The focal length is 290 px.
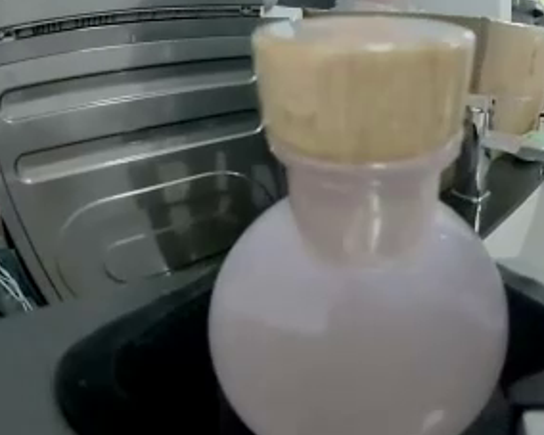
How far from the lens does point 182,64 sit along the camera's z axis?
42.3 centimetres

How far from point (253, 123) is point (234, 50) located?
0.135 meters

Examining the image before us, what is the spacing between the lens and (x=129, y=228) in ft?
1.710

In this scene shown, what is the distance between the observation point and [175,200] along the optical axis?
53.0cm

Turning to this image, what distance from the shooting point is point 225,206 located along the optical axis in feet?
1.882

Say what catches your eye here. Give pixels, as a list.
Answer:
- bottle (359, 336)

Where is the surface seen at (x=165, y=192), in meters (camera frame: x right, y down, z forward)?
(-0.185, -0.038, 0.517)

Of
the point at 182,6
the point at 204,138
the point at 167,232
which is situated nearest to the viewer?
the point at 182,6

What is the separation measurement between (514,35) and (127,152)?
0.694 metres

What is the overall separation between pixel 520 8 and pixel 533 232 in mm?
1227

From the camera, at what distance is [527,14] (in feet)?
2.482

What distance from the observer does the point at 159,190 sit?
0.511 metres

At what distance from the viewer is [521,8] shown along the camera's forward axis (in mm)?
715

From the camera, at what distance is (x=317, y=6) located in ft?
3.203

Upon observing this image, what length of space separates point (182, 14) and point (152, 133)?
0.194 meters

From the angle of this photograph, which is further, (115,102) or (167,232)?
(167,232)

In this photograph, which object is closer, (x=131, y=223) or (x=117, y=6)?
(x=117, y=6)

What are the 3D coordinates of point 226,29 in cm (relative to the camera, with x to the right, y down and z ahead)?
(-9.0, -29.7, 41.6)
